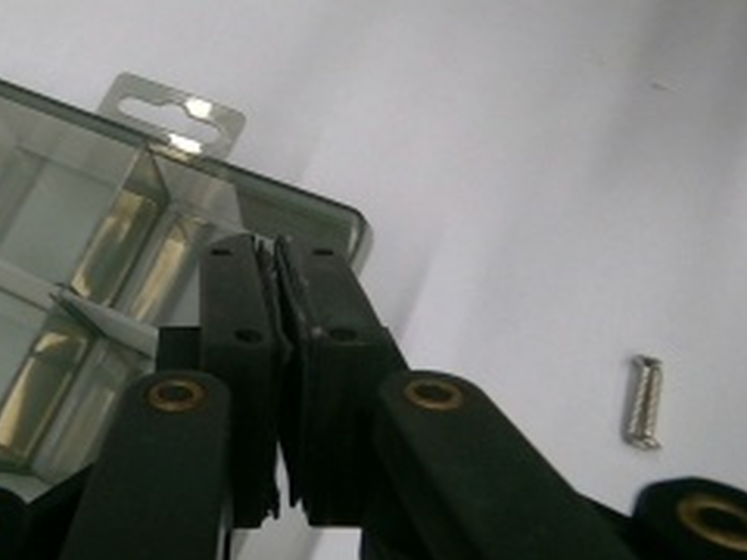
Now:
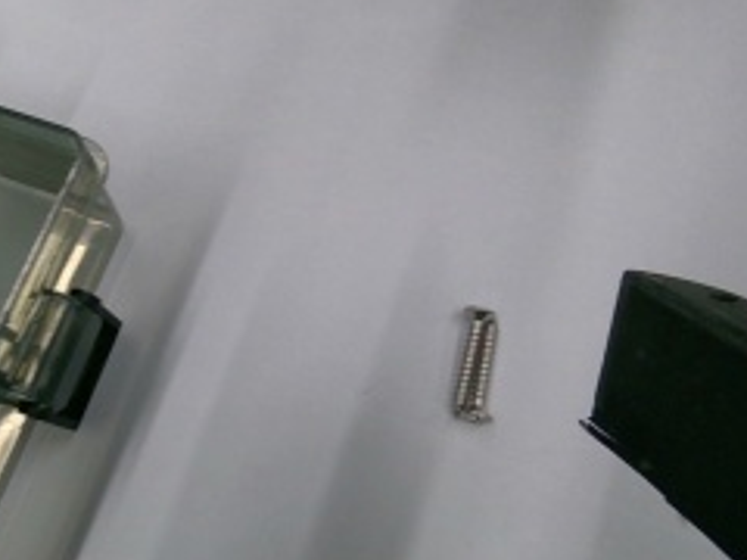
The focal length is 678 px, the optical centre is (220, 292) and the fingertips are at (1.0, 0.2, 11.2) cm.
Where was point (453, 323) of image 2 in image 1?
[624, 368]
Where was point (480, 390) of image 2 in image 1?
[650, 423]
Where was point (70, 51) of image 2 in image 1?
[293, 128]
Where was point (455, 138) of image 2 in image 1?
[619, 216]
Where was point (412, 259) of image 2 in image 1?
[588, 314]
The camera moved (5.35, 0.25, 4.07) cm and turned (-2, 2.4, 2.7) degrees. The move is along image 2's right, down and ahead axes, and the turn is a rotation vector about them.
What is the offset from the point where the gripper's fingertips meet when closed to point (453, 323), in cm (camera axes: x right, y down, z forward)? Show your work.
In image 1: (624, 368)
Lens distortion: small
With the camera's turn undone = (624, 368) rotated by (2, -2.4, -2.7) degrees = (588, 325)
Shift in x = 588 - 453 = 135 px
Pixels from centre = 588 - 220 = 368 px
Depth = (focal length * move right - pixels from centre * move ahead) / shift = (678 * 5.35 - 368 * 4.07) / 135 = (3627.3 - 1497.76) / 135 = 2129.54 / 135 = 15.8 cm
Right of the camera = (x - centre x) * depth / focal length = (453 - 220) * 15.8 / 678 = 5.4 cm
Down from the camera = (y - centre y) * depth / focal length = (323 - 292) * 15.8 / 678 = 0.7 cm
Offset = (right, down, depth) - fingertips = (5.4, 0.7, 15.8) - (1.0, 0.2, 11.2) = (4.4, 0.5, 4.6) cm
Would the fingertips close on that exact spot? no
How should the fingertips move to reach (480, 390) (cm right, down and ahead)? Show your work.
In image 1: (650, 423)
Lens distortion: small
With the camera's turn undone = (650, 423) rotated by (2, -2.4, -2.7) degrees = (614, 377)
Shift in x = 614 - 480 = 134 px
Pixels from centre = 614 - 220 = 394 px
Depth = (focal length * move right - pixels from centre * move ahead) / shift = (678 * 5.35 - 394 * 4.07) / 134 = (3627.3 - 1603.58) / 134 = 2023.72 / 134 = 15.1 cm
Right of the camera = (x - centre x) * depth / focal length = (480 - 220) * 15.1 / 678 = 5.8 cm
Down from the camera = (y - centre y) * depth / focal length = (390 - 292) * 15.1 / 678 = 2.2 cm
Offset = (right, down, depth) - fingertips = (5.8, 2.2, 15.1) - (1.0, 0.2, 11.2) = (4.8, 2.0, 3.9) cm
Would the fingertips close on that exact spot? no
